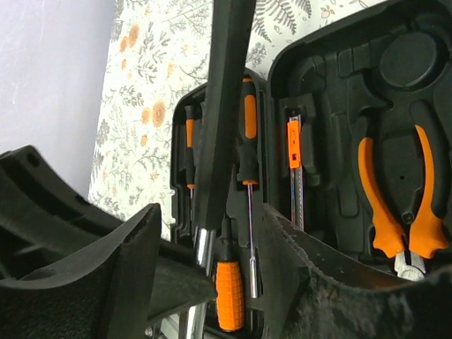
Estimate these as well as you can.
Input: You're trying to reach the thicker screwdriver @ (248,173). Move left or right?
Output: Right.
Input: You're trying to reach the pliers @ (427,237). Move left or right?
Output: Right.
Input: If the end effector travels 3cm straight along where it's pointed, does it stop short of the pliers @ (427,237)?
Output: No.
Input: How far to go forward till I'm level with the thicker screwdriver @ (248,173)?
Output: Approx. 11.5cm.
